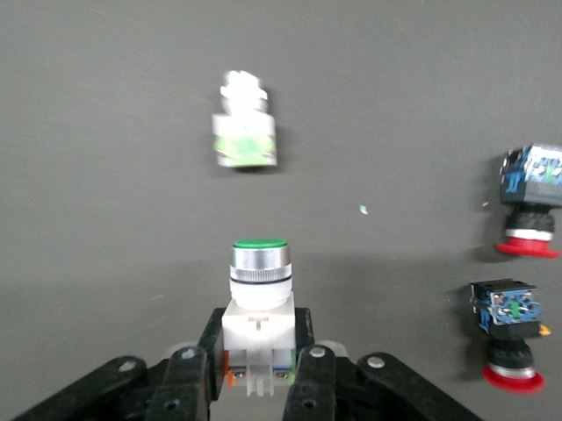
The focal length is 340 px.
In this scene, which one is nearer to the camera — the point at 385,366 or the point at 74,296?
the point at 385,366

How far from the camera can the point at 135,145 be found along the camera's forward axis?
0.26 meters

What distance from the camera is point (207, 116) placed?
262mm

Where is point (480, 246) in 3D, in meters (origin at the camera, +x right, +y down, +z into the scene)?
(0.157, 0.025, 0.270)

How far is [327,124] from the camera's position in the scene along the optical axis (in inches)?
10.34

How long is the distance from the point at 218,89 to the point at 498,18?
220mm

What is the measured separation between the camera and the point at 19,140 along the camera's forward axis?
0.26m

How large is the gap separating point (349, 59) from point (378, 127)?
0.06 metres

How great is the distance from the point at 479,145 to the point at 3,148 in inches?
14.64

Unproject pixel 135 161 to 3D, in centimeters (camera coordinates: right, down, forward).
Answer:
(-11.6, -4.1, 26.5)

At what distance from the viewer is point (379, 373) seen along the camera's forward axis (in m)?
0.10

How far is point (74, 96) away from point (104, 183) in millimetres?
70

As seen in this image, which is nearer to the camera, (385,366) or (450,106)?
(385,366)

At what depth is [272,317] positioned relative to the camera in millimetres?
141

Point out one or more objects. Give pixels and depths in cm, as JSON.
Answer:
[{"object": "green-capped white button", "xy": [260, 273], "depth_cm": 14.6}]

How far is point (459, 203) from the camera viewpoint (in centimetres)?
26.7

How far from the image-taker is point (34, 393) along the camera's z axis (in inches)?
11.01
